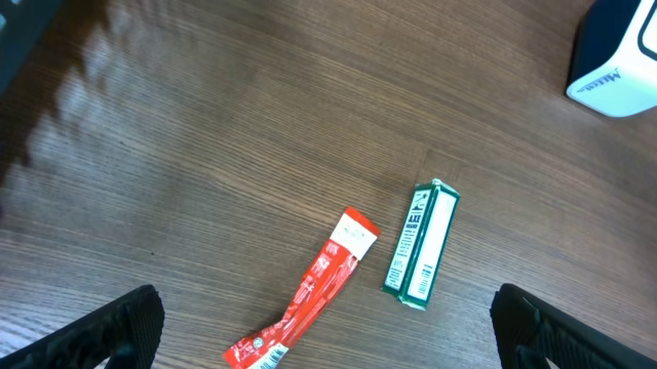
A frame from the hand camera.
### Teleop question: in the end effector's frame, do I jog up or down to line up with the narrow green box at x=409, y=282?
down

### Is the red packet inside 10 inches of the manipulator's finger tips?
yes

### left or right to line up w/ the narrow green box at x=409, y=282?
right

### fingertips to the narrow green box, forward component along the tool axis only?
around 4.9 inches

